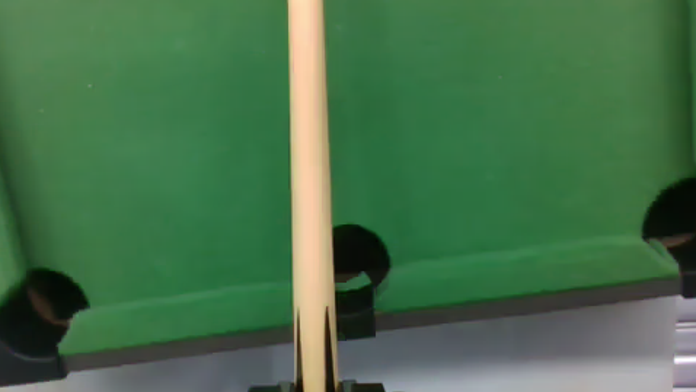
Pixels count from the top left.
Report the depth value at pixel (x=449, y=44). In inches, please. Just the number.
11.1
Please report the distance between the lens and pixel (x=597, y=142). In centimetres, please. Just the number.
29.2
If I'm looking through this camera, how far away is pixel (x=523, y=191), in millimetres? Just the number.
297
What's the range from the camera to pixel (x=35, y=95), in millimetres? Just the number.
286
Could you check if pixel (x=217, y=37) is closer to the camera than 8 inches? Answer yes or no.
No
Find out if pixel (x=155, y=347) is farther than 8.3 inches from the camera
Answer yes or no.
Yes
